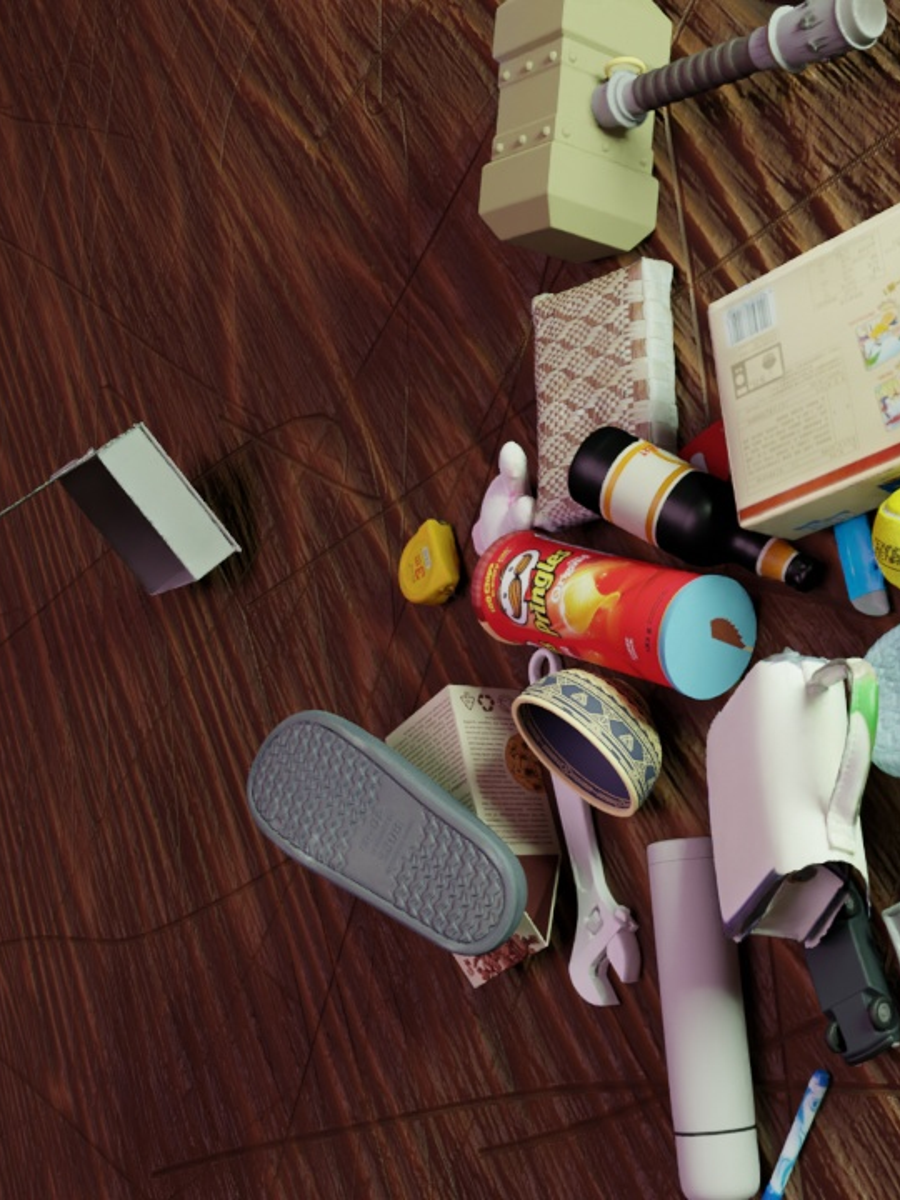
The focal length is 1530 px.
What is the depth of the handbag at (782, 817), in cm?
87.4
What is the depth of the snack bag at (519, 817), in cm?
116.5
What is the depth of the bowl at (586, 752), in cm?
105.9
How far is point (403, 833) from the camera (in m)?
1.085
